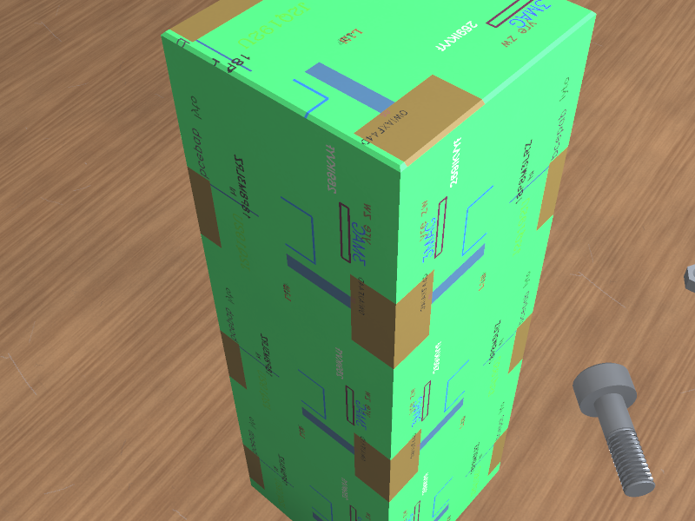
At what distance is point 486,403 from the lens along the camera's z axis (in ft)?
0.955

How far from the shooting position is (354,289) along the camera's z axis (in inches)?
8.09

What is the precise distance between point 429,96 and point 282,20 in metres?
0.041

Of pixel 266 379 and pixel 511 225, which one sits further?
pixel 266 379

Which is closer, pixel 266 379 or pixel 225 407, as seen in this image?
pixel 266 379

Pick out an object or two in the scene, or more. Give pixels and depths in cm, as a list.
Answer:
- bolt (610, 405): 35.3 cm

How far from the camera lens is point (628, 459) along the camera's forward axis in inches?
13.31

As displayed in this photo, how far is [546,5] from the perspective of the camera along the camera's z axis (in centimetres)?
20.2

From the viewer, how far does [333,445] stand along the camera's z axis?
0.883 feet

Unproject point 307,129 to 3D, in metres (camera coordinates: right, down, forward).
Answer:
(-0.008, -0.026, 0.181)

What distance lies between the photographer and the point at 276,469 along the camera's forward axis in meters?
0.318

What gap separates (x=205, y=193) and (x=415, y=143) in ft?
0.247

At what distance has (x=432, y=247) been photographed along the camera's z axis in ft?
0.644

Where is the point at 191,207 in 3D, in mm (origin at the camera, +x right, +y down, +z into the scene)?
(-78, -26, 454)

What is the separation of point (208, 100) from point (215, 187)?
0.095ft

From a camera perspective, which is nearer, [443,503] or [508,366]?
[508,366]

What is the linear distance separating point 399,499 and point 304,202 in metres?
0.114

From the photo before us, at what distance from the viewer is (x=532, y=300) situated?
0.897 ft
